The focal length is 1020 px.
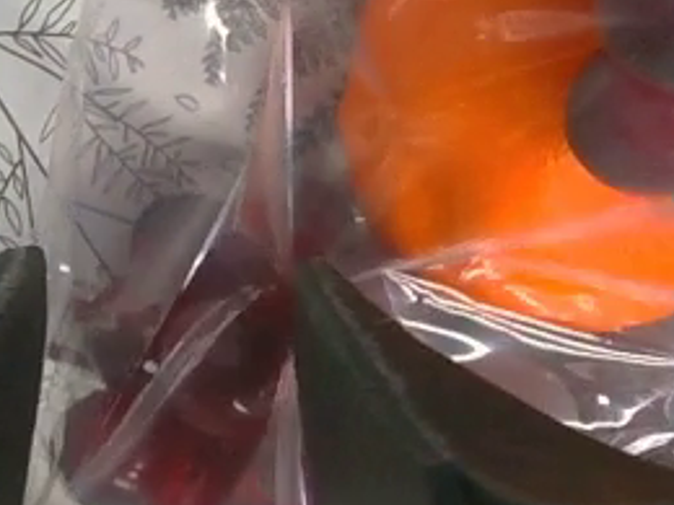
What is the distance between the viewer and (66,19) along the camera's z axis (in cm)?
16.0

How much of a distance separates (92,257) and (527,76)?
0.09m

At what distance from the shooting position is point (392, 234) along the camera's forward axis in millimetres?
144

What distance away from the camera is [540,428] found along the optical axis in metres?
0.09

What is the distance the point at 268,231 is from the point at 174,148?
0.04 meters

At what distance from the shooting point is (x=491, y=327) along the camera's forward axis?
15.3 centimetres

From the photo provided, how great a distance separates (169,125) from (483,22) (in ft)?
0.22

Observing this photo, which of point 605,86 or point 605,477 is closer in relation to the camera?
point 605,477

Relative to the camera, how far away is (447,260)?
0.14 metres

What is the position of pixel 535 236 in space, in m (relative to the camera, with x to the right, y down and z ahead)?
(0.026, -0.002, 0.141)

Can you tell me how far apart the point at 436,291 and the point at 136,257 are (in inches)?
2.13

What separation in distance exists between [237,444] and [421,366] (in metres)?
0.06

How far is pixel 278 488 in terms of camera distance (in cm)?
15.3

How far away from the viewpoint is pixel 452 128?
0.14 m

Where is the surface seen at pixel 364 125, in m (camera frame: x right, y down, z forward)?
(0.004, -0.018, 0.143)

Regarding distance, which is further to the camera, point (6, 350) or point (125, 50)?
point (125, 50)

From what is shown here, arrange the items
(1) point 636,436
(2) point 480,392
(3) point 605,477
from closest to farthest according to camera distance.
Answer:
(3) point 605,477
(2) point 480,392
(1) point 636,436

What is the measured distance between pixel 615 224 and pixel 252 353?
0.05 m

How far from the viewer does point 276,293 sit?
0.15 metres

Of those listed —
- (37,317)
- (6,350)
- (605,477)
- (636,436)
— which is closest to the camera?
(605,477)

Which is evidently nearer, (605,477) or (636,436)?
(605,477)

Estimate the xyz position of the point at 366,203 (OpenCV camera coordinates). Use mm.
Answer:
(4, -7, 145)

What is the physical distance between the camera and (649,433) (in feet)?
0.55
